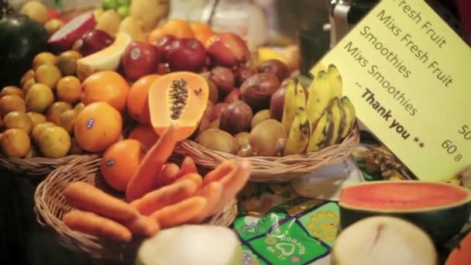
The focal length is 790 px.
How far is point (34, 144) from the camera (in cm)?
155.4
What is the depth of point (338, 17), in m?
1.555
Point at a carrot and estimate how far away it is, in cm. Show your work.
Pixel: (152, 165)
Opposite edges: (129, 201), (176, 126)
Apparent size = √((176 − 129)² + (201 − 126)²) = 89 px
Physical size ≈ 14.6 cm
Distance from the camera = focal length × physical size / apparent size = 790 × 14.6 / 89 = 129.6 cm
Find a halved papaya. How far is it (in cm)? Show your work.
Pixel: (178, 102)
Opposite edges: (160, 134), (194, 73)
Apparent size = √((194 − 160)² + (134 − 73)²) = 70 px
Physical size ≈ 12.5 cm
Distance from the camera = focal length × physical size / apparent size = 790 × 12.5 / 70 = 141.1 cm
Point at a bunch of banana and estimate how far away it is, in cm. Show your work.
Pixel: (317, 113)
Opposite edges: (297, 153), (338, 70)
Apparent size = √((338 − 297)² + (153 − 70)²) = 93 px
Physical size ≈ 16.3 cm
Distance from the camera = focal length × physical size / apparent size = 790 × 16.3 / 93 = 138.5 cm
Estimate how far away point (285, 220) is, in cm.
137.3
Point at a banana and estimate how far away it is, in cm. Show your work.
Pixel: (318, 98)
Opposite edges: (311, 130), (324, 71)
Apparent size = √((324 − 311)² + (130 − 71)²) = 60 px
Physical size ≈ 10.8 cm
Distance from the camera = focal length × physical size / apparent size = 790 × 10.8 / 60 = 142.2 cm
